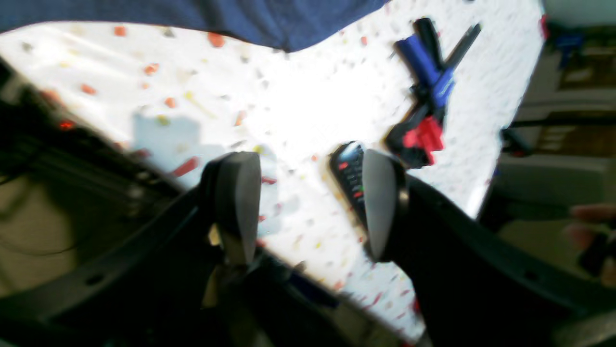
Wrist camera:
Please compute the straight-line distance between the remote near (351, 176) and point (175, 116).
It comes to 180 mm.
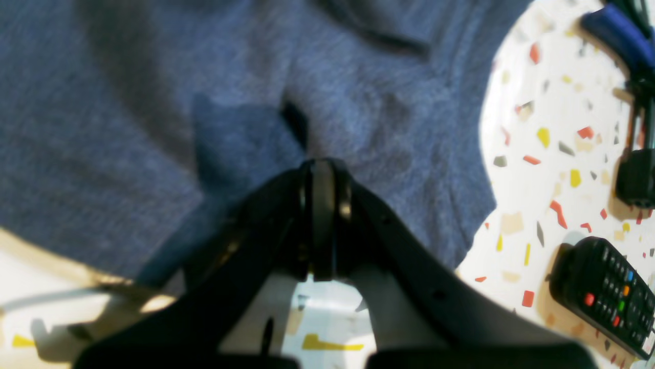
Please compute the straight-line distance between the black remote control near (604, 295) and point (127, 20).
It comes to 271 mm.
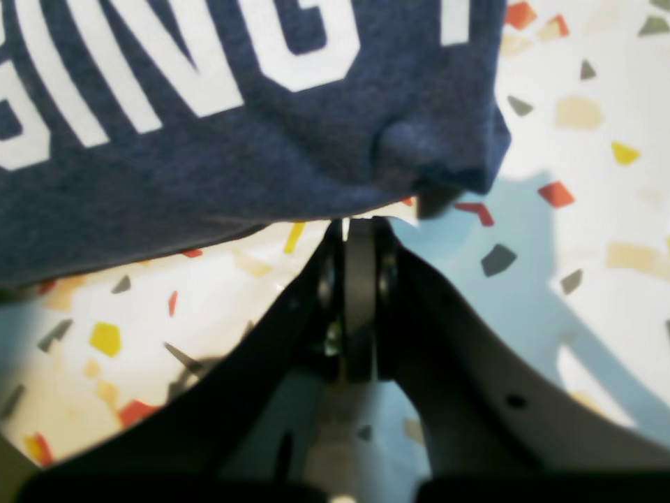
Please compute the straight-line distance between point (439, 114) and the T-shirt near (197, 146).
It comes to 67 mm.
